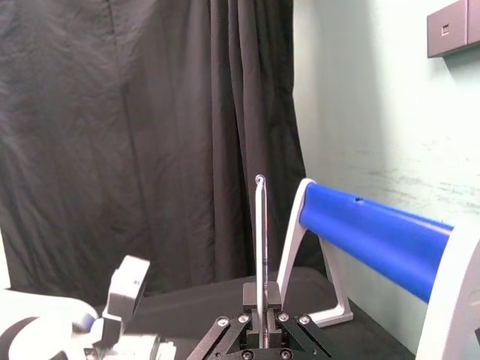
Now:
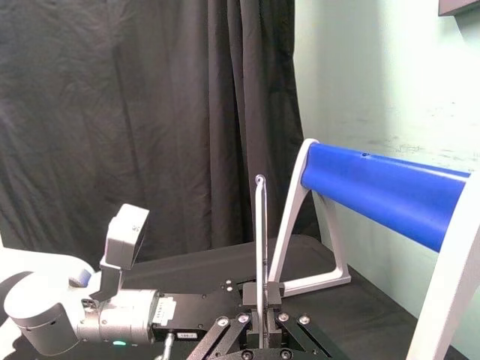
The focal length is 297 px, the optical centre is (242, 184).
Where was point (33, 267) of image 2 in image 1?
[38, 311]
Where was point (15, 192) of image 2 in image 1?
[23, 222]
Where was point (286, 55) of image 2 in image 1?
[285, 91]
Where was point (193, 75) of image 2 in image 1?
[197, 109]
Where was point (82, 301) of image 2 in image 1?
[85, 350]
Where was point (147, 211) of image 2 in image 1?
[148, 263]
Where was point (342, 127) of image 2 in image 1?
[343, 157]
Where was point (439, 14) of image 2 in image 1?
[429, 56]
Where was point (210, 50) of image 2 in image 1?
[213, 87]
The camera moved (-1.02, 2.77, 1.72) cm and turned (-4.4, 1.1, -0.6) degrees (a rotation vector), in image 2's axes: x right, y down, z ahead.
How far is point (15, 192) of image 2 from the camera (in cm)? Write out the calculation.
In image 1: (23, 222)
Lens distortion: small
Corrected for the turn = (23, 222) rotated by (4.4, -1.1, 0.6) degrees = (15, 197)
Disparity in y = 197 - 192 = 5 px, too small to triangulate
Depth by eye ≈ 124.5 cm
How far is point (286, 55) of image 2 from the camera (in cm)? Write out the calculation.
In image 1: (285, 91)
Lens distortion: small
Corrected for the turn = (285, 91) rotated by (4.4, -1.1, 0.6) degrees = (281, 66)
Disparity in y = 66 - 55 = 11 px
Pixels from centre = 66 - 184 = -118 px
Depth = (focal length * move down - pixels from centre * move ahead) / disparity = (297 * 2.77 - (-118) * 1.72) / 11 = (822.69 - (-202.96)) / 11 = 1025.65 / 11 = 93.2 cm
